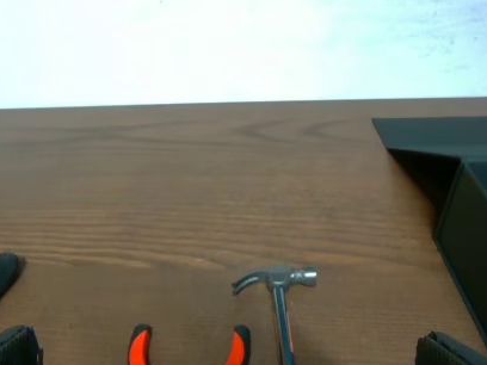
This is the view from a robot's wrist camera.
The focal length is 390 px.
From the camera's view, is it false that the hammer seen at (x=281, y=277) is to the left of the gripper?
yes
During a right-to-left gripper sweep in the camera's view, is the hammer seen at (x=281, y=277) reached before or after the gripper's present spot?
before
